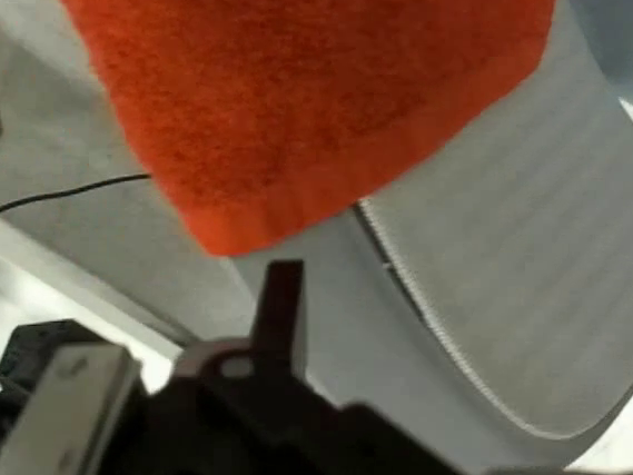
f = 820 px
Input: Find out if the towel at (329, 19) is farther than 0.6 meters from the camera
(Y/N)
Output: N
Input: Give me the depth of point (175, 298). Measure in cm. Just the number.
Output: 149.8
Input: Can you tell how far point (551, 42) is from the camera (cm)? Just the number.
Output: 45.4
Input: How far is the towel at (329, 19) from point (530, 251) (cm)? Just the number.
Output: 15.2
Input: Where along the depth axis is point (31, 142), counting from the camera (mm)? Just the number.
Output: 1461
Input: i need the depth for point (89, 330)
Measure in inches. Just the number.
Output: 30.0
